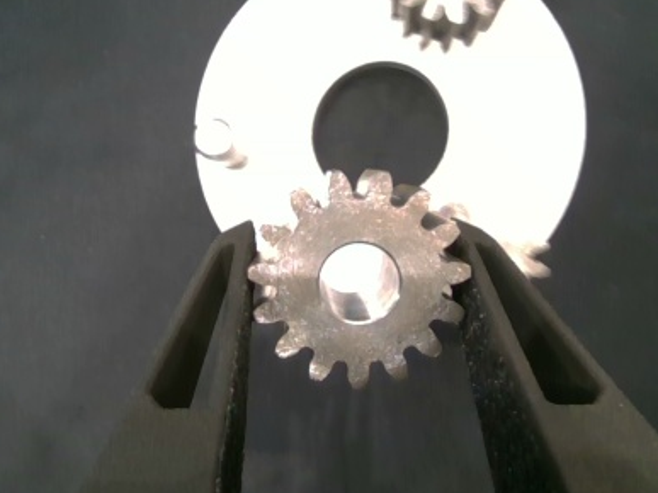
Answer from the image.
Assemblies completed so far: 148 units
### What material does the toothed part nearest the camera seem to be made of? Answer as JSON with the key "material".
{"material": "metal"}

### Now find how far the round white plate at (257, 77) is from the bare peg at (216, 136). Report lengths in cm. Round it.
3 centimeters

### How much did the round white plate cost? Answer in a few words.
Can't tell from the photo.

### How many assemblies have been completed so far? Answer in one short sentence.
So far, 148 units have been completed.

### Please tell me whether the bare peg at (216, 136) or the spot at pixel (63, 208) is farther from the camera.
The spot at pixel (63, 208)

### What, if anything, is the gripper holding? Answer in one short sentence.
The gripper is holding a metallic gear between its two fingers.

